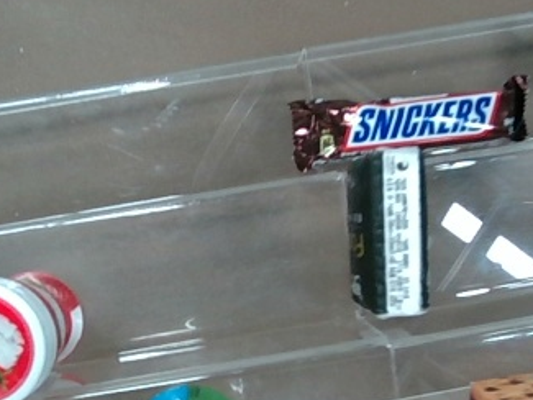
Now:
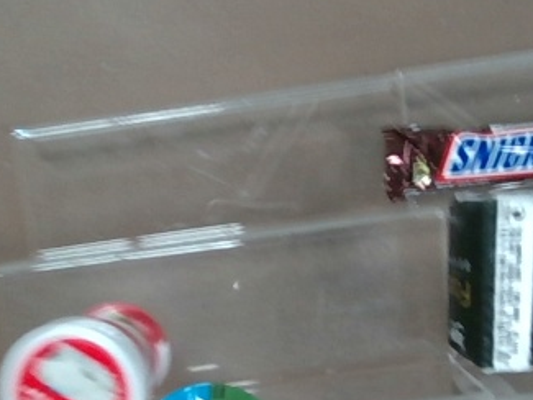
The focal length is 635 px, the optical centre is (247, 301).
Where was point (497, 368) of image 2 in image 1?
[391, 312]
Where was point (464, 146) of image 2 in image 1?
[365, 117]
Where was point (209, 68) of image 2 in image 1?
[121, 47]
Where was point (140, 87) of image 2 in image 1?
[53, 67]
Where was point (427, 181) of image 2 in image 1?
[331, 150]
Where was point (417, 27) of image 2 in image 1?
[320, 7]
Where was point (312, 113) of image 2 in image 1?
[223, 91]
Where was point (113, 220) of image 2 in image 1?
[32, 199]
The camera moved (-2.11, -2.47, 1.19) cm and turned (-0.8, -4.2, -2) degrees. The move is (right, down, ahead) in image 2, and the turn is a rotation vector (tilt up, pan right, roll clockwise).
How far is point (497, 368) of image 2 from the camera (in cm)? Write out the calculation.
Match in image 1: (391, 312)
Lens distortion: small
Corrected for the turn = (391, 312) rotated by (0.8, 4.2, 2) degrees = (440, 309)
Disparity in y = 309 - 368 = -59 px
Pixels from centre = 309 - 301 = 8 px
Depth = (focal length · move down - pixels from centre · move ahead) / disparity = (635 · (-2.47) - 8 · 1.19) / (-59) = (-1568.45 - 9.52) / (-59) = -1577.97 / (-59) = 26.7 cm
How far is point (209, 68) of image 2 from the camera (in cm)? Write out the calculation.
Match in image 1: (121, 47)
Lens distortion: small
Corrected for the turn = (121, 47) rotated by (0.8, 4.2, 2) degrees = (177, 36)
Disparity in x = 177 - 209 = -32 px
Pixels from centre = 177 - 247 = -70 px
Depth = (focal length · move right - pixels from centre · move ahead) / disparity = (635 · (-2.11) - (-70) · 1.19) / (-32) = (-1339.85 - (-83.3)) / (-32) = -1256.55 / (-32) = 39.3 cm
